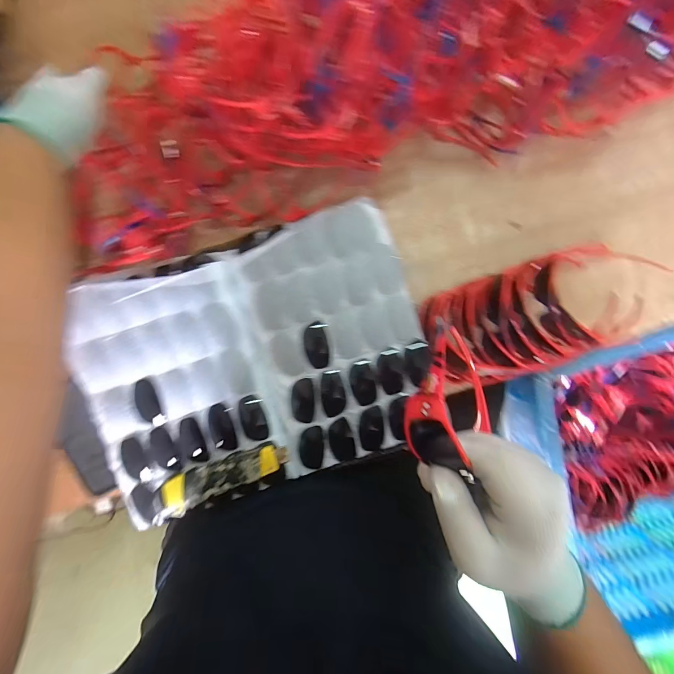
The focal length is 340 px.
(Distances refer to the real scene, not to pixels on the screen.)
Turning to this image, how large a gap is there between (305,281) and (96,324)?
231 mm

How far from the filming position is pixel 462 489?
216mm

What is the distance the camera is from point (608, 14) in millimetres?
331

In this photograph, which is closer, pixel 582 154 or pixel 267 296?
pixel 267 296

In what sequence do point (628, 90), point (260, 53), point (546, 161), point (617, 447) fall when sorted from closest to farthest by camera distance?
point (260, 53), point (628, 90), point (546, 161), point (617, 447)

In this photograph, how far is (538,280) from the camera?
0.428m

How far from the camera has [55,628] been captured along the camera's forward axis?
73.0 cm

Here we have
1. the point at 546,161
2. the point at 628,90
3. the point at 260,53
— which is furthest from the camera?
the point at 546,161

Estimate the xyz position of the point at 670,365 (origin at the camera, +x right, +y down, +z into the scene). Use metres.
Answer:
(0.796, 0.068, 0.802)

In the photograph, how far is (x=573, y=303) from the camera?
0.480m

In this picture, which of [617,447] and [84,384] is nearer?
[84,384]

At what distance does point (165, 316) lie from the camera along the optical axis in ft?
1.253

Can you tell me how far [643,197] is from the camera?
0.481 metres

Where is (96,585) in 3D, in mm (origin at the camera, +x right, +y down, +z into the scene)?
(-574, 595, 804)

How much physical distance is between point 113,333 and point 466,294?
420 mm

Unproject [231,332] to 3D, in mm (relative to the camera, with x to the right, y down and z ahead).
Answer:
(-124, -6, 395)

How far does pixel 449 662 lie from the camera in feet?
0.968

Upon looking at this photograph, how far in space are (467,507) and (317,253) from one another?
11.19 inches

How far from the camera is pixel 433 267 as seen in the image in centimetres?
48.0

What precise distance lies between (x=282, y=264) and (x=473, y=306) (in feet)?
0.797

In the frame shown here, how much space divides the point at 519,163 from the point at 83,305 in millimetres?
560

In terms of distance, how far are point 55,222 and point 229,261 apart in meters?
0.155

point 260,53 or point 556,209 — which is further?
point 556,209
